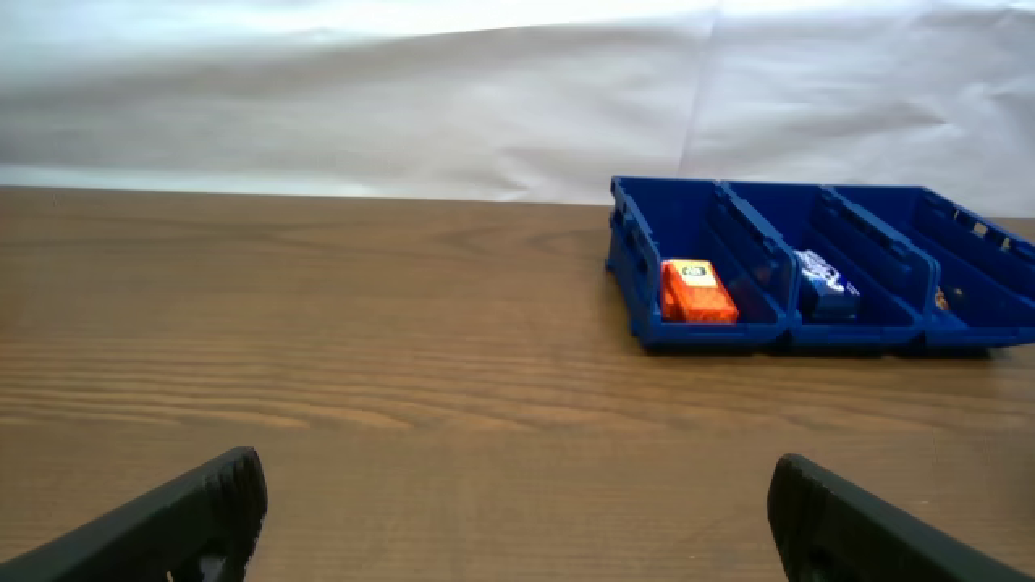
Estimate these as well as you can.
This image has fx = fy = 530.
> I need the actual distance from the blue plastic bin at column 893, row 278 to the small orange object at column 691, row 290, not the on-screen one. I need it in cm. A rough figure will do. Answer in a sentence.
A string stretched from the blue plastic bin at column 893, row 278 to the small orange object at column 691, row 290 would measure 15 cm.
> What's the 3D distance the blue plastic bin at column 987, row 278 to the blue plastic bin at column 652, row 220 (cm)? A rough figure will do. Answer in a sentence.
Between the blue plastic bin at column 987, row 278 and the blue plastic bin at column 652, row 220, the distance is 26 cm.
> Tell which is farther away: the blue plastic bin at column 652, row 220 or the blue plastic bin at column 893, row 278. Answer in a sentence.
Looking at the blue plastic bin at column 652, row 220 and the blue plastic bin at column 893, row 278, the one further back is the blue plastic bin at column 652, row 220.
